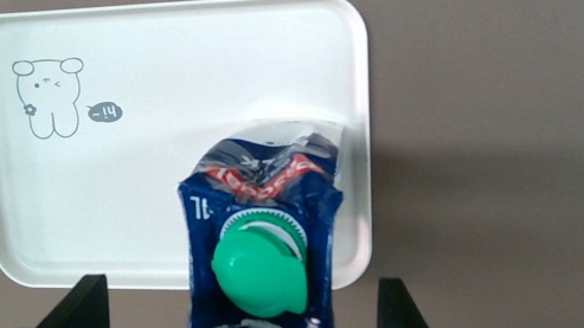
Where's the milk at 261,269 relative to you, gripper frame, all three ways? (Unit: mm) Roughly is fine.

5 millimetres right, 5 millimetres up, 6 millimetres forward

